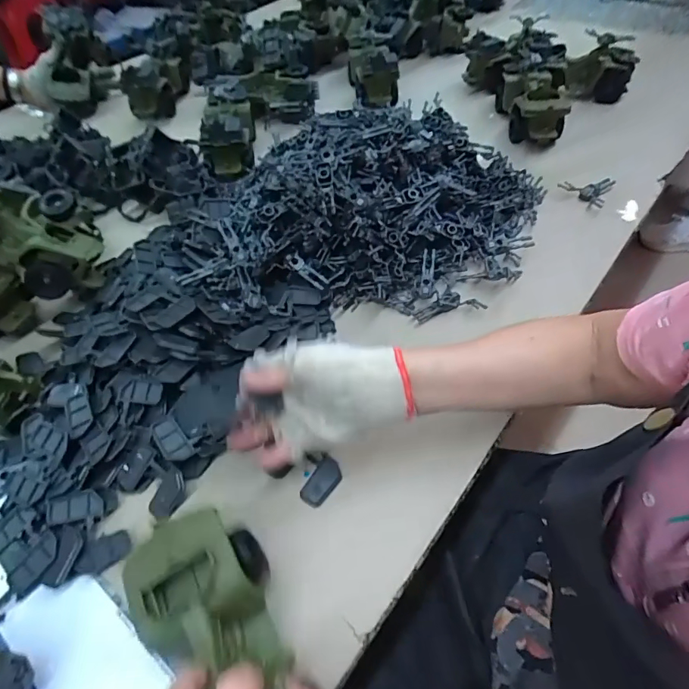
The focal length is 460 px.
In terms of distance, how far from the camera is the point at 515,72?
2.500ft

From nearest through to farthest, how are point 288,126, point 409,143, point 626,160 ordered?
point 409,143
point 626,160
point 288,126

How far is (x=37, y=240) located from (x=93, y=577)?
35.8cm

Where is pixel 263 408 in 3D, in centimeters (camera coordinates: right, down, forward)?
(-6.7, 5.3, 38.2)

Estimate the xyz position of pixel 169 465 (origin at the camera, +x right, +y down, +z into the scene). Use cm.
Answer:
(-15.8, 10.9, 41.5)

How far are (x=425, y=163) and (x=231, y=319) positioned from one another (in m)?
0.325

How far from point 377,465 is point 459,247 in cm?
28.8

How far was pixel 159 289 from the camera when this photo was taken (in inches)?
19.04

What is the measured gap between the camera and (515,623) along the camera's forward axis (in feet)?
1.144

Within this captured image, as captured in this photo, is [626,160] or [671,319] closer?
[671,319]

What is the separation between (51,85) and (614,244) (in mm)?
1000

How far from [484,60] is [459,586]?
869mm

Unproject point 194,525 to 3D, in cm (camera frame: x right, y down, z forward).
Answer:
(-10.7, 12.9, 32.9)

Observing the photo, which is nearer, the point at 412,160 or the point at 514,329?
the point at 514,329

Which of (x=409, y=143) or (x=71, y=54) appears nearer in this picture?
(x=409, y=143)

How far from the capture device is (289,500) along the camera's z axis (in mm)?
427

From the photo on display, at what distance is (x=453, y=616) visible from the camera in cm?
43.5

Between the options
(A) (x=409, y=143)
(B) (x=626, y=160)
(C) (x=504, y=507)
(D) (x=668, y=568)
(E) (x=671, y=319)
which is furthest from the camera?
(B) (x=626, y=160)

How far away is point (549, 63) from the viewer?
76.9cm

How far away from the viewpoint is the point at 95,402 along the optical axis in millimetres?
453

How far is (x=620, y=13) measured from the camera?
3.614 feet

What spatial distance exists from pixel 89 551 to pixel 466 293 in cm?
46.2

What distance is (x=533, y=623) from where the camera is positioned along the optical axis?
0.338m
